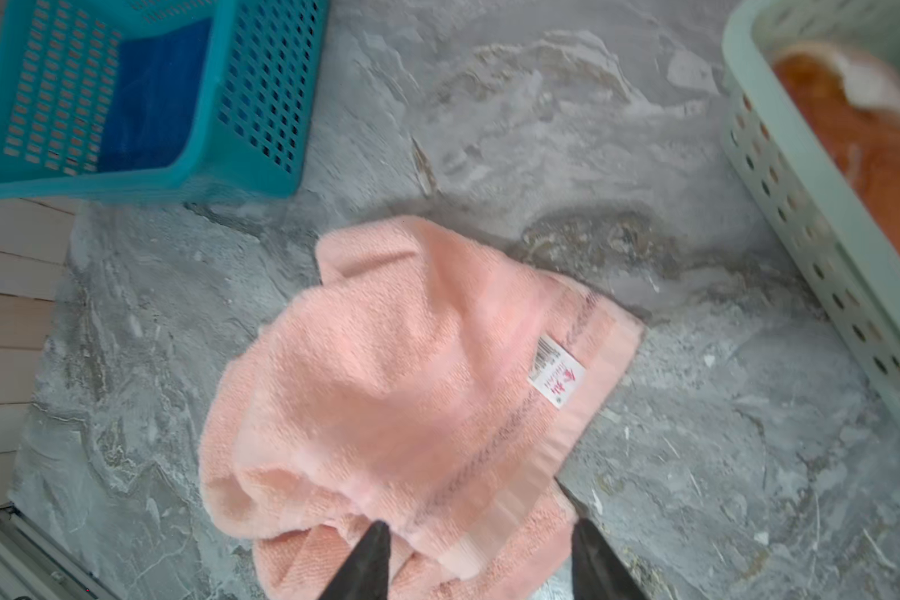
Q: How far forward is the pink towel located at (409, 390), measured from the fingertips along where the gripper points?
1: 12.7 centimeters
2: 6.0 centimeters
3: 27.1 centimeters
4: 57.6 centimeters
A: 1
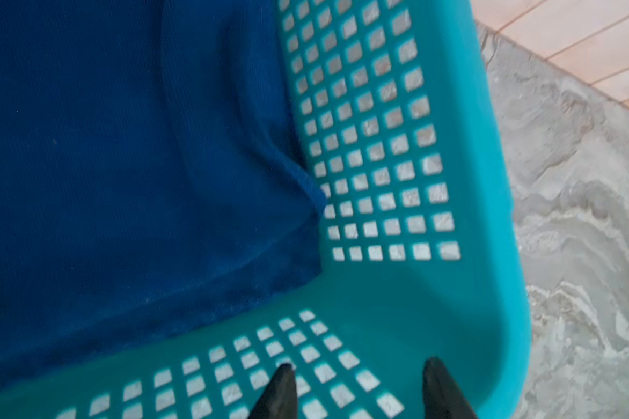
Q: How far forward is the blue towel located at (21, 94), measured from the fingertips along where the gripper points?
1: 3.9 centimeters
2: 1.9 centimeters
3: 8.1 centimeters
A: 3
